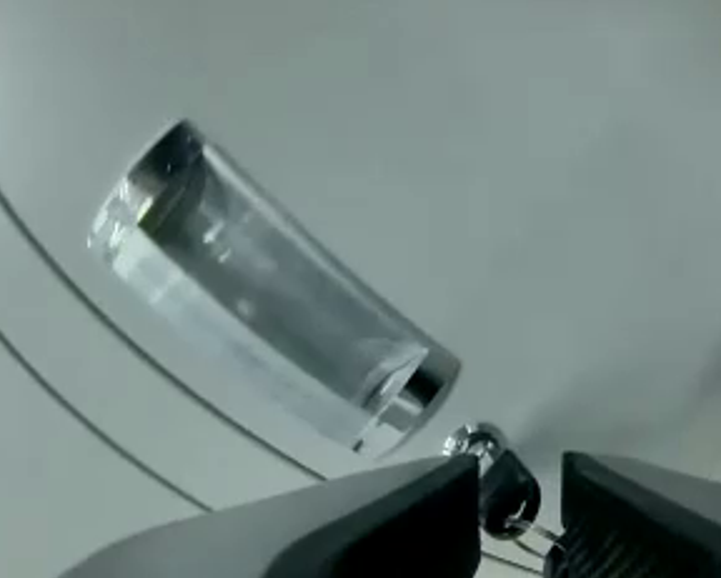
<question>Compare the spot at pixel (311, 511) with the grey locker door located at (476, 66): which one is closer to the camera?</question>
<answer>The spot at pixel (311, 511).</answer>
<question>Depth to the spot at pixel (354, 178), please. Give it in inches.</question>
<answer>4.5 inches.</answer>
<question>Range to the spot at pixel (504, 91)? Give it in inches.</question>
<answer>4.3 inches.</answer>
